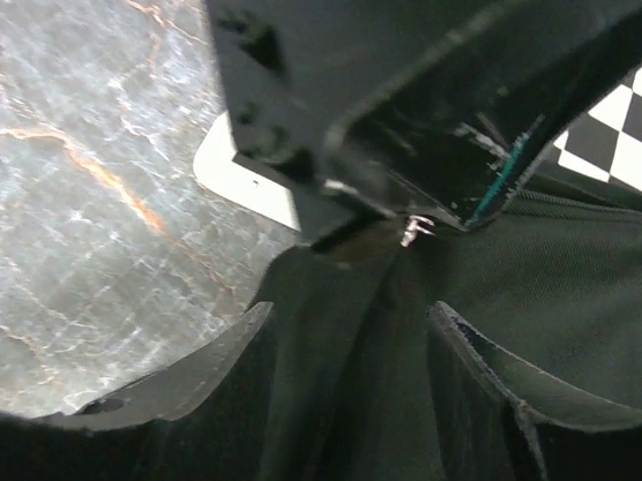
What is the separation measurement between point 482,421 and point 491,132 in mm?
56

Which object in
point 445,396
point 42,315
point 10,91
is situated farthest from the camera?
point 10,91

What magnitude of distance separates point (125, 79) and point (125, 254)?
101 millimetres

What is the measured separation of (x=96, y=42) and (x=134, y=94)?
0.124 ft

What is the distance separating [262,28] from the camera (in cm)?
6.2

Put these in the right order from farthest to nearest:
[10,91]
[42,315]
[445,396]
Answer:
[10,91], [42,315], [445,396]

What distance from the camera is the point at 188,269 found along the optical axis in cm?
26.8

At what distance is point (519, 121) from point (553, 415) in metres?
0.060

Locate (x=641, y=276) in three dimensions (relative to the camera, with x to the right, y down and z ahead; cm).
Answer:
(13.7, 1.5, 20.3)

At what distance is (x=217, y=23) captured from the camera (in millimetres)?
79

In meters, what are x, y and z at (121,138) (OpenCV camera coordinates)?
(-0.107, -0.055, 0.281)

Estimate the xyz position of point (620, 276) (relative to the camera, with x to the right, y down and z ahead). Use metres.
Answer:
(0.127, 0.015, 0.202)

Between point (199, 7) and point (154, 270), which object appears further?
point (199, 7)

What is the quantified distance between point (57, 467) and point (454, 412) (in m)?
0.079

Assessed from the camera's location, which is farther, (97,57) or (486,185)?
(97,57)

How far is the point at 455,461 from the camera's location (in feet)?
0.337

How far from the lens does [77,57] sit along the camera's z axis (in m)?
0.289

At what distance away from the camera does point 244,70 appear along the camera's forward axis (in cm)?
7.0

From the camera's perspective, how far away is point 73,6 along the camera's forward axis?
29.6 centimetres

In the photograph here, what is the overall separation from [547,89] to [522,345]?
130 mm

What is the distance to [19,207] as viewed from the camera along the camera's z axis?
0.863 feet

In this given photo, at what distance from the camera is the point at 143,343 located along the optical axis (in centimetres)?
25.5

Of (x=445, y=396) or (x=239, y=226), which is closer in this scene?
(x=445, y=396)
